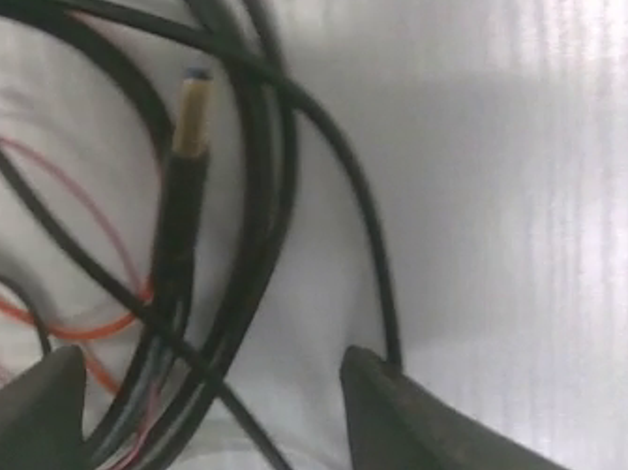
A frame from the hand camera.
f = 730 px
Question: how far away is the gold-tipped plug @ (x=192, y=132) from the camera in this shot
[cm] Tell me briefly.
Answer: The depth is 13 centimetres.

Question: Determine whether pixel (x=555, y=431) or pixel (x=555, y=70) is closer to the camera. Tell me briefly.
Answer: Looks like pixel (x=555, y=70).

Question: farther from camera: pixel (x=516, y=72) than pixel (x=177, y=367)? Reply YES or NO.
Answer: NO

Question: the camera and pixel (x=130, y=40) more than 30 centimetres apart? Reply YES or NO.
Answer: NO

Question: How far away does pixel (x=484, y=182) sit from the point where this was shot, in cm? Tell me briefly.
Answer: That's 14 centimetres.

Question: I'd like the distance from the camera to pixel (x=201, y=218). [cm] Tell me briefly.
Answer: Pixel (x=201, y=218) sits about 15 centimetres away.

